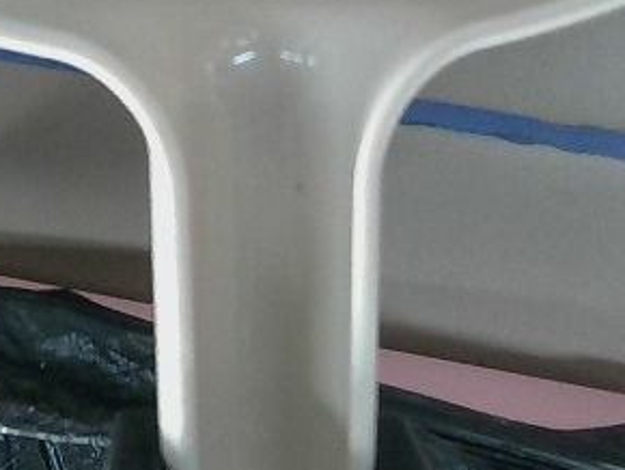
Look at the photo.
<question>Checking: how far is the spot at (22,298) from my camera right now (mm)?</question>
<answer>290</answer>
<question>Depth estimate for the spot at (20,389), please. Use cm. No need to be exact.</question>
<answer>27</answer>
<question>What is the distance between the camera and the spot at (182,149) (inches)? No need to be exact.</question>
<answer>6</answer>
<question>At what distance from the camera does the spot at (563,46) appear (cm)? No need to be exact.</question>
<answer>32</answer>
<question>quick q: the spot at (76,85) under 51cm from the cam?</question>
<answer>Yes</answer>
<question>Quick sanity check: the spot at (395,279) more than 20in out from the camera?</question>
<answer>No</answer>
